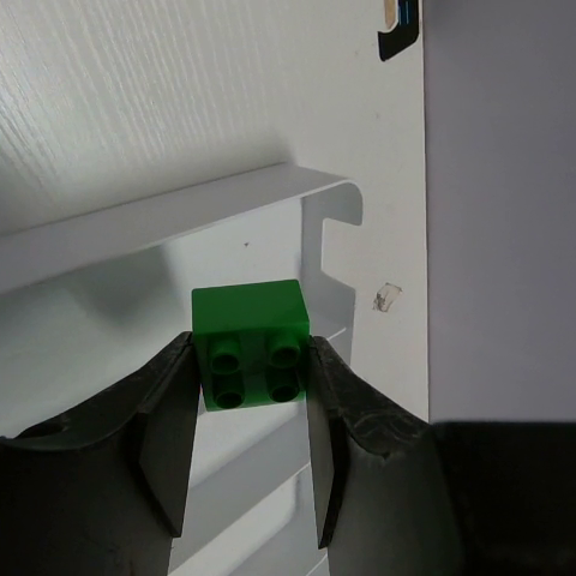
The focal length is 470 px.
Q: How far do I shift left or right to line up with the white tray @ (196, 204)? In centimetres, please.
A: 2.1 cm left
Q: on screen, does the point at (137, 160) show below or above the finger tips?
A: above
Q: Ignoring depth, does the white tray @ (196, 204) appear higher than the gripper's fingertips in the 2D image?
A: yes
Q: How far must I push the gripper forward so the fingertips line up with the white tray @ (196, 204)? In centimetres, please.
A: 4.5 cm
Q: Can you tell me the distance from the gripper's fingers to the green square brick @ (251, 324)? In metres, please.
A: 0.021 m
